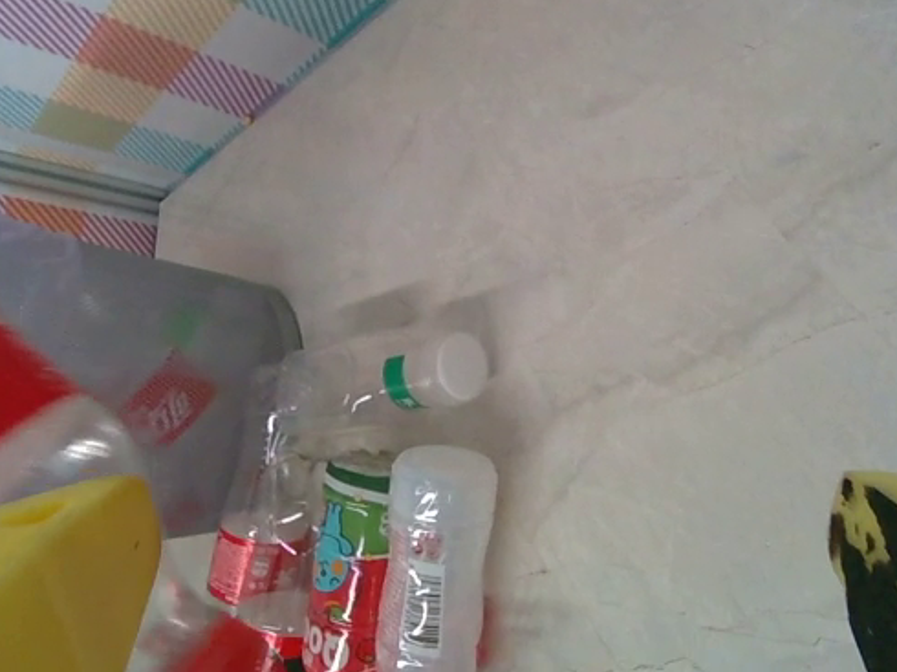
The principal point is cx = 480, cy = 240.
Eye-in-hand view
Input: Where would the red label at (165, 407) be in the camera's coordinate system (x right, y down, z forward)? Give x, y, z in centimeters.
Output: [-21.1, 11.2, 48.1]
Input: Assuming camera axes x right, y down, z forward, what's the position vector of the white-capped bottle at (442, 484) with respect to the gripper fingertips, in centimeters?
Output: [-2.1, 8.7, 26.8]
